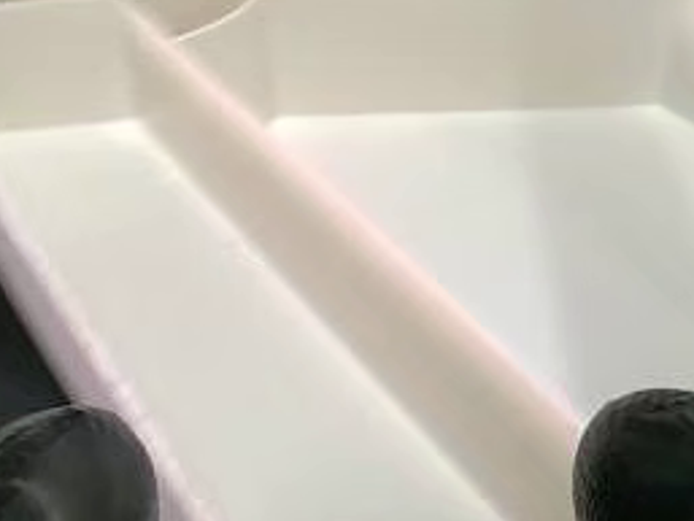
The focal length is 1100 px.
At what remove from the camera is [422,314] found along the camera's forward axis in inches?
6.32

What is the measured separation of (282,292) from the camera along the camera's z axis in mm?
191

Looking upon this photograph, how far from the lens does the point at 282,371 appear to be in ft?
0.574

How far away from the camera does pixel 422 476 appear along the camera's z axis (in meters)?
0.155

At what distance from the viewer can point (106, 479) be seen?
90 millimetres

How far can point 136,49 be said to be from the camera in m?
0.234

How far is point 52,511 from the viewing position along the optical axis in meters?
0.074

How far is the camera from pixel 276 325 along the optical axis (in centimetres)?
18.5
